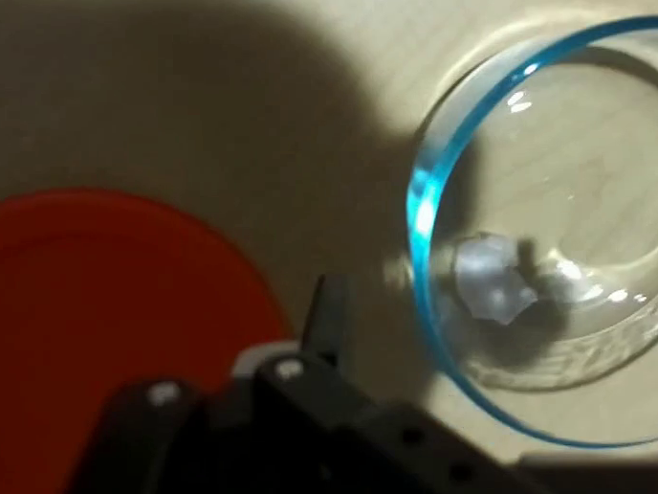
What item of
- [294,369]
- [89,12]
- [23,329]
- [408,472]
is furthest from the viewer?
[23,329]

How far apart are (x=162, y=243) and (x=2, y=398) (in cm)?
8.9

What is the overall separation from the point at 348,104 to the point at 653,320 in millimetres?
170

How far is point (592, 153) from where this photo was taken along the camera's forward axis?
0.929 ft

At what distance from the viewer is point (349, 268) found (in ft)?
0.966

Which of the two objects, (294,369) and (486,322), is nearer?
(294,369)

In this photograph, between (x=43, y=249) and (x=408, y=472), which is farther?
(x=43, y=249)

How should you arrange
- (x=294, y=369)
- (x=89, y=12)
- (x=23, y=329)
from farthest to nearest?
1. (x=23, y=329)
2. (x=89, y=12)
3. (x=294, y=369)

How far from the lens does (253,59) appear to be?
0.264 m

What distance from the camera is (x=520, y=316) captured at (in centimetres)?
30.3

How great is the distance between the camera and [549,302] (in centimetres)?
30.3

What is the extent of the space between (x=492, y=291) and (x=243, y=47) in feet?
0.470

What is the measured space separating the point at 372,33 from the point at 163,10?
76mm

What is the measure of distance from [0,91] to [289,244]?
0.384 feet

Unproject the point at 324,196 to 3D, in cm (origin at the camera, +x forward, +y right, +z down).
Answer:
(28.3, -0.1, -2.0)

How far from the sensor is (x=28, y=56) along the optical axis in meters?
0.260

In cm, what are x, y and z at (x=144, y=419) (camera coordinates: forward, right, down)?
(10.5, -2.6, 2.5)

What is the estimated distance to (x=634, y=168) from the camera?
28.6 cm

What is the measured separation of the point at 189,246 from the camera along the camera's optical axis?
0.905 ft

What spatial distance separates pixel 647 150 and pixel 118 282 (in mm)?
222

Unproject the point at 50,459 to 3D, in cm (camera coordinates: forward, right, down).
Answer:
(30.1, -11.1, 8.5)

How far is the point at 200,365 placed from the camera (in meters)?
0.292
